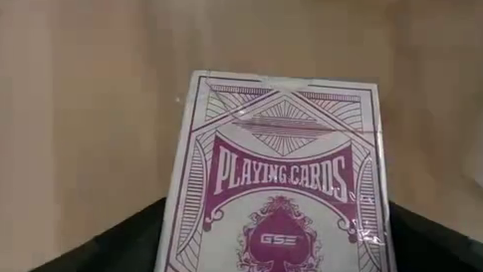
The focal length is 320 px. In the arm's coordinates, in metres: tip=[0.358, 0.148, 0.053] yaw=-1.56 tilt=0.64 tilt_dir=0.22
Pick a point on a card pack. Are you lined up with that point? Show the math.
Card pack: at (276, 234)
Spot straight below the gripper: (282, 216)
Error right in the picture: about 0.000 m
Error up in the picture: about -0.007 m
Picture right, in the arm's axes = (cos(yaw), sin(yaw)) = (cos(-1.56), sin(-1.56)) = (0.011, -1.000)
Picture up, in the arm's axes = (-sin(yaw), cos(yaw)) = (1.000, 0.011)
Move = error right * picture right + error up * picture up = 0.000 * (0.011, -1.000) + (-0.007) * (1.000, 0.011) = (-0.007, 0.000) m
Target = tip + move = (0.358, 0.148) + (-0.007, 0.000) = (0.351, 0.148) m
Length of the move = sqrt((-0.007)^2 + 0.000^2) = 0.007 m
Lined up (within 0.02 m)? 0.007 < 0.02, so yes
